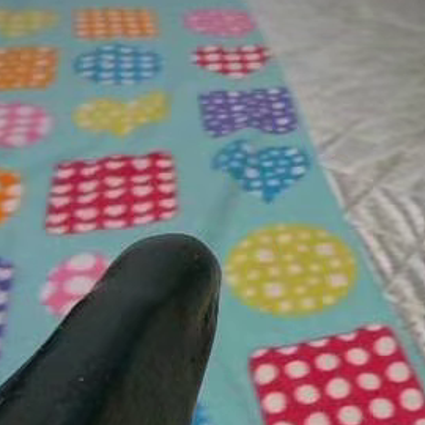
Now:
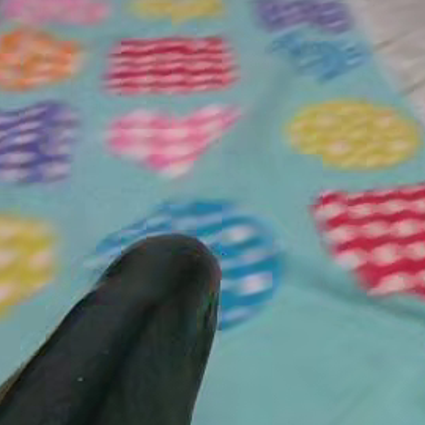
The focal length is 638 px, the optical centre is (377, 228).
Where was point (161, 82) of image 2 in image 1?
[103, 217]
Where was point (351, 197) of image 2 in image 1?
[286, 353]
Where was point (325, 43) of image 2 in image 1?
[271, 148]
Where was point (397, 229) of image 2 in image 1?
[329, 390]
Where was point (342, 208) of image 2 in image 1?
[276, 369]
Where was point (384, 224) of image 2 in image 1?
[317, 385]
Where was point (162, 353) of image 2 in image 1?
on the gripper
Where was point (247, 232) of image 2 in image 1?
hidden
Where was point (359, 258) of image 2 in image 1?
out of view
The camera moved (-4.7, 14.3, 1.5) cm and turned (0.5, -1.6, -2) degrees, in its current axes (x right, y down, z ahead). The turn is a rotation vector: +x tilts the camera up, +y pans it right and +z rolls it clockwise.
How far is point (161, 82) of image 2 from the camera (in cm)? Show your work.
Match in image 1: (103, 217)
Lens distortion: small
Corrected for the turn = (103, 217) rotated by (-0.5, 1.6, 2) degrees = (124, 214)
Shift in y = 214 − 82 = 132 px
Pixels from centre = 214 − 228 = -14 px
Depth = (focal length × move down − pixels from centre × move ahead) ÷ shift = (638 × 14.3 − (-14) × 1.5) ÷ 132 = (9123.4 − (-21)) ÷ 132 = 9144.4 ÷ 132 = 69.3 cm
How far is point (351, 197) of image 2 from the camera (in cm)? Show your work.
Match in image 1: (286, 353)
Lens distortion: small
Corrected for the turn = (286, 353) rotated by (-0.5, 1.6, 2) degrees = (300, 355)
Shift in y = 355 − 197 = 158 px
Pixels from centre = 355 − 228 = 127 px
Depth = (focal length × move down − pixels from centre × move ahead) ÷ shift = (638 × 14.3 − 127 × 1.5) ÷ 158 = (9123.4 − 190.5) ÷ 158 = 8932.9 ÷ 158 = 56.5 cm
